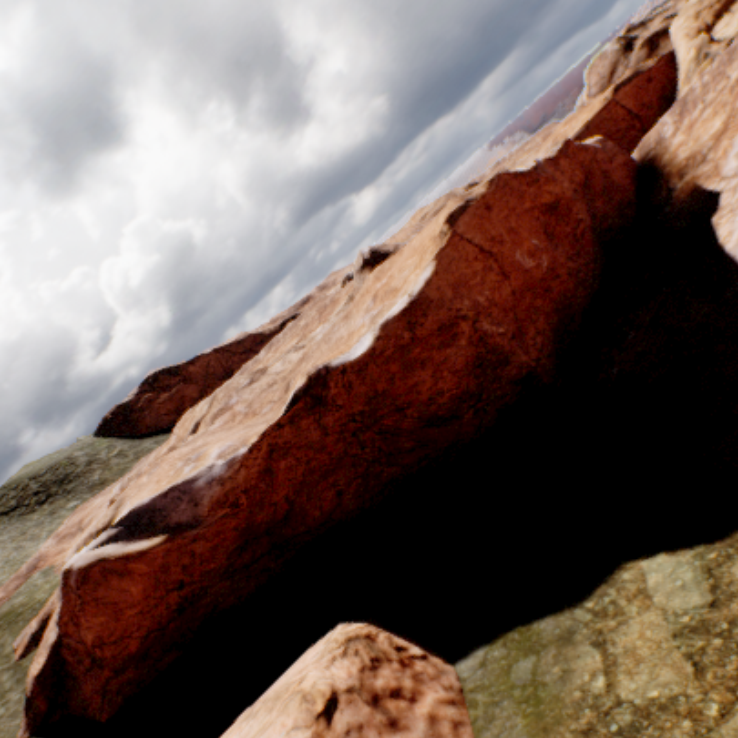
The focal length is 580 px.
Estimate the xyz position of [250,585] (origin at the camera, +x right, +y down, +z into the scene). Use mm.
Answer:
(-4804, 8768, 22093)

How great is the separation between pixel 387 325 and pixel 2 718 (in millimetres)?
22907

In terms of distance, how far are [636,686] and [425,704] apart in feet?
15.1

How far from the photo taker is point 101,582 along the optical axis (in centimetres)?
1821

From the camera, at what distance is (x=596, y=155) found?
3611cm

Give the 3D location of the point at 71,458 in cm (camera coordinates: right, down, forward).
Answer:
(-3108, 943, 5711)

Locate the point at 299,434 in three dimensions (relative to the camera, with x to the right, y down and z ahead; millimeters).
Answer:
(-2646, 2532, 21223)

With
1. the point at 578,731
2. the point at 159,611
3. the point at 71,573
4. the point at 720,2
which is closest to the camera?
the point at 578,731

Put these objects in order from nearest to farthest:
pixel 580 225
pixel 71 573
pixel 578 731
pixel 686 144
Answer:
pixel 578 731, pixel 71 573, pixel 580 225, pixel 686 144

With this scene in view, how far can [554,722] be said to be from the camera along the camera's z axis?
12200mm

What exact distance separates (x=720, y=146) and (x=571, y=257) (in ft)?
31.9

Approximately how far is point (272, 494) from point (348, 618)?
574cm

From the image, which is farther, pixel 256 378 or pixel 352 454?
pixel 256 378

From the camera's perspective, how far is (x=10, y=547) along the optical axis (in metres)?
45.0

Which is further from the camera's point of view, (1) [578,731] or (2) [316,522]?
(2) [316,522]

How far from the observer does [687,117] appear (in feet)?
119

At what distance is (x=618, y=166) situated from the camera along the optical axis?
121 ft

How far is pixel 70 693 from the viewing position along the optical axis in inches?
787

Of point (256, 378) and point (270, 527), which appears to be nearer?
point (270, 527)

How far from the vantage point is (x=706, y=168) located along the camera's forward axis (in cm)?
3260

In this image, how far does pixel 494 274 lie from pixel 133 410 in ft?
170

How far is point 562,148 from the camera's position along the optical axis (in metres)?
32.8

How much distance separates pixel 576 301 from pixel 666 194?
10612 mm
